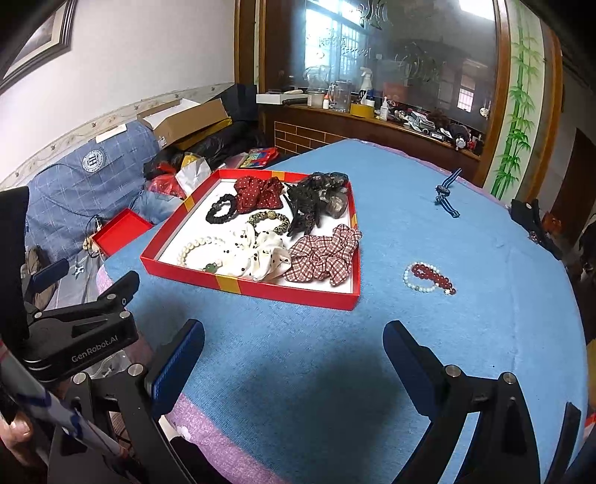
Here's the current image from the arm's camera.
How far back from the lens is pixel (241,145), in mm? Tell me briefly.
In this image, the depth of pixel (241,145) is roughly 1119 millimetres.
Find the real distance, not the image one, between pixel (155,98) and pixel (214,178). (Unit: mm) Tell me briefly.
Pixel (155,98) and pixel (214,178) are 1284 millimetres apart.
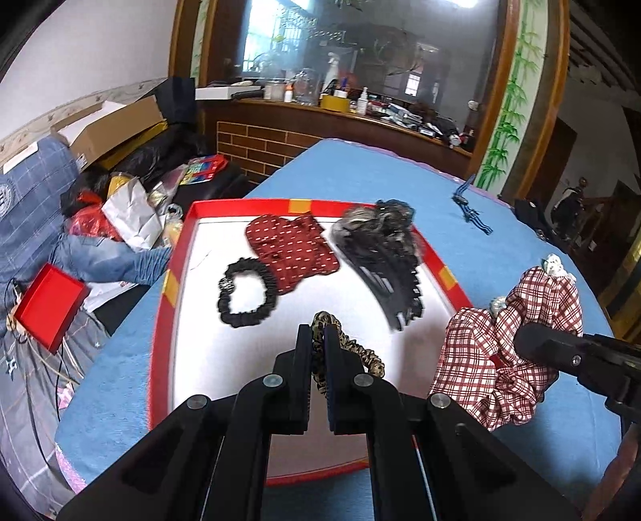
How far back from the lens is pixel (205,273), in mm? Tell me briefly.
In this image, the depth of pixel (205,273) is roughly 208 millimetres.
Find the real distance, not the image one, between pixel (240,471) and pixel (250,132). (Unit: mm) Tell me briefly.
Pixel (240,471) and pixel (250,132) are 1091 millimetres apart.
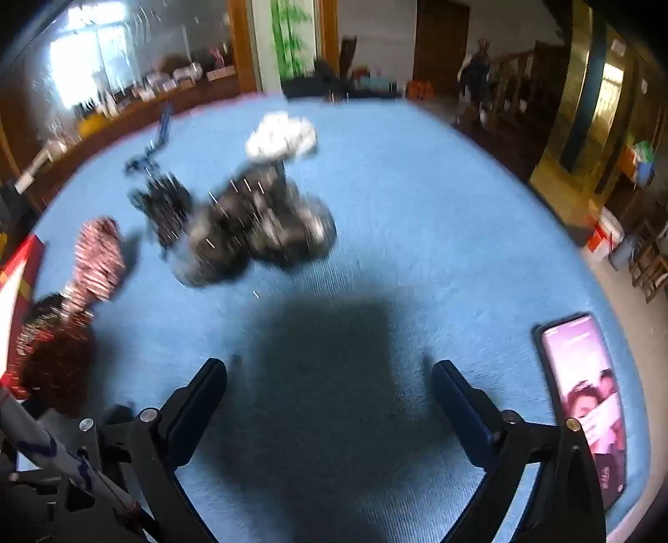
How far back from the lens is pixel (210,317), in mm? Tell me briefly.
In this image, the depth of pixel (210,317) is roughly 148 millimetres.
Find the real distance, not the image one, between pixel (471,189) and pixel (210,317). (Unit: mm) Tell me briefly.
Pixel (471,189) and pixel (210,317) are 260 millimetres apart.
